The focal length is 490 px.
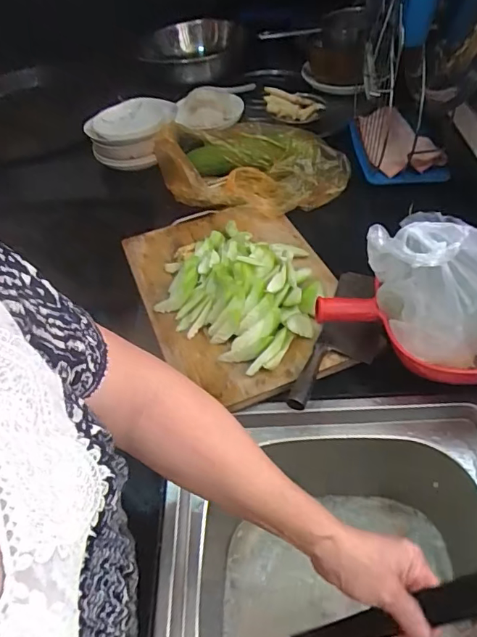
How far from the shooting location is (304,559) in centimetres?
68.6

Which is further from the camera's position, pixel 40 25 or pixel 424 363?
pixel 40 25

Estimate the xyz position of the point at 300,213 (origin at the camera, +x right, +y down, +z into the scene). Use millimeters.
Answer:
(112, -190, 890)

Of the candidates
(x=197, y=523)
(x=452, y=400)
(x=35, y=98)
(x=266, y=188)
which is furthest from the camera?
(x=35, y=98)

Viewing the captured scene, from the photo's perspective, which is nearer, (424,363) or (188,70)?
(424,363)

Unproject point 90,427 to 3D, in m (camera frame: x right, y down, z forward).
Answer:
(-0.096, 0.071, 0.318)

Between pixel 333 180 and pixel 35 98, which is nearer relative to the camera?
pixel 333 180

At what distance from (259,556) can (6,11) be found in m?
1.404

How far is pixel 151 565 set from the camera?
20.42 inches

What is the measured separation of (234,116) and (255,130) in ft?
0.560

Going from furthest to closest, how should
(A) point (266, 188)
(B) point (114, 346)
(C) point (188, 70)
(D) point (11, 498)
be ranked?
(C) point (188, 70)
(A) point (266, 188)
(B) point (114, 346)
(D) point (11, 498)

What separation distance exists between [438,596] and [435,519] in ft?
1.033

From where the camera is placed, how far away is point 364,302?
2.051ft

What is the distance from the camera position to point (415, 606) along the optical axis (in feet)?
1.389

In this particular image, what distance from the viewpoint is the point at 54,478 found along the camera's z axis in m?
0.265

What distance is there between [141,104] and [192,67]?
0.224 metres

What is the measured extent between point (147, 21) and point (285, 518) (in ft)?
4.340

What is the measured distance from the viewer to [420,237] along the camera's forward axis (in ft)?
1.605

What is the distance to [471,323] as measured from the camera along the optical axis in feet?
1.793

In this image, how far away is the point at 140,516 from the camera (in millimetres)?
547

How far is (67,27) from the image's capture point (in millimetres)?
1260

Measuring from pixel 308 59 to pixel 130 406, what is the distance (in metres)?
1.036

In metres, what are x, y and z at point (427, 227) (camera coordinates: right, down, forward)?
(0.190, -0.091, 0.493)
